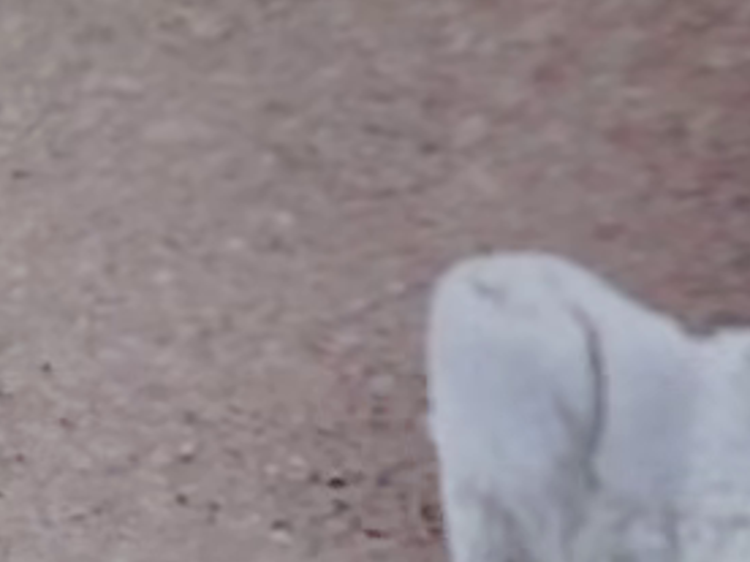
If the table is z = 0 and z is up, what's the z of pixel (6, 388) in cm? 0.0 cm
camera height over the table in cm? 11.0 cm
